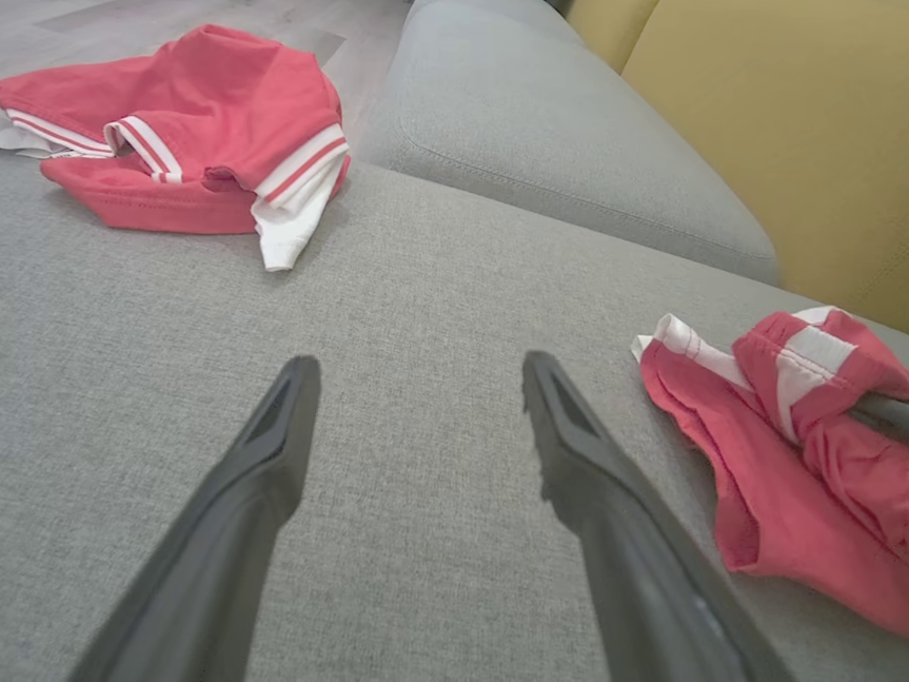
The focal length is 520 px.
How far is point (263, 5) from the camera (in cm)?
218.9
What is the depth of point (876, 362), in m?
0.20
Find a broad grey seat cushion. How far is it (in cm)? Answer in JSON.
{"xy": [13, 358], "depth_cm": 19.2}
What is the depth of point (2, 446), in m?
0.17
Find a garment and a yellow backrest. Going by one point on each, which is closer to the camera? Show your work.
Garment: at (186, 135), depth: about 30.8 cm
Yellow backrest: at (878, 103), depth: about 62.9 cm
Compare the depths: 30.8 < 62.9
Answer: garment
